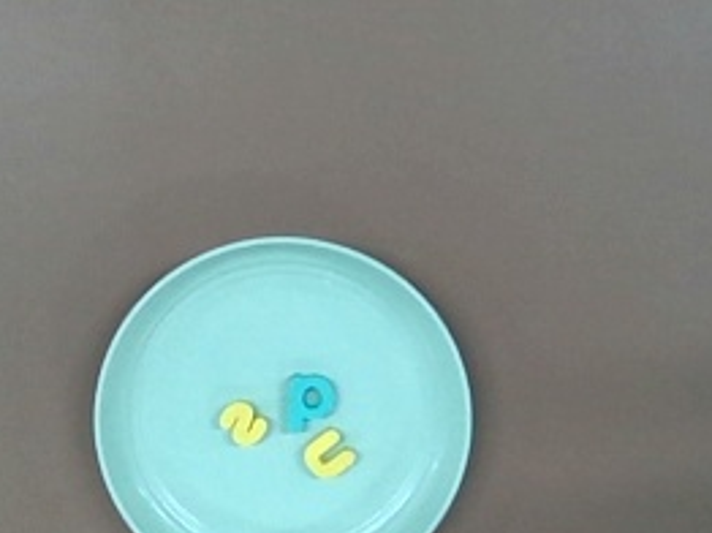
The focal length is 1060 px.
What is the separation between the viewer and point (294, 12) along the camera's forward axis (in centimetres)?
55.0

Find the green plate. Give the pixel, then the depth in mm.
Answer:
(207, 512), 570 mm

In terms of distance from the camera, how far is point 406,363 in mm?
566

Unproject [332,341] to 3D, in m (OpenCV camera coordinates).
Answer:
(-0.013, 0.041, 0.563)

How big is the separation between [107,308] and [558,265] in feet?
0.80

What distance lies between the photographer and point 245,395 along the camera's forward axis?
0.56 metres

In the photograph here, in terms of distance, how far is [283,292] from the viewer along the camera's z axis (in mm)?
558

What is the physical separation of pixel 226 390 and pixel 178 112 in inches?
5.86

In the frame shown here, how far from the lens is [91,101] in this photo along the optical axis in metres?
0.55

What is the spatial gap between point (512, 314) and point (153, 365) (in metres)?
0.20

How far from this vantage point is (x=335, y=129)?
1.829ft

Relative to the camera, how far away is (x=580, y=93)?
0.56 metres

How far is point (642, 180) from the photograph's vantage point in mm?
569

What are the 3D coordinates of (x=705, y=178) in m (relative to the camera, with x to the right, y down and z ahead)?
(0.183, -0.046, 0.571)

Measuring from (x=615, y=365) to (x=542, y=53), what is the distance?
0.17 metres
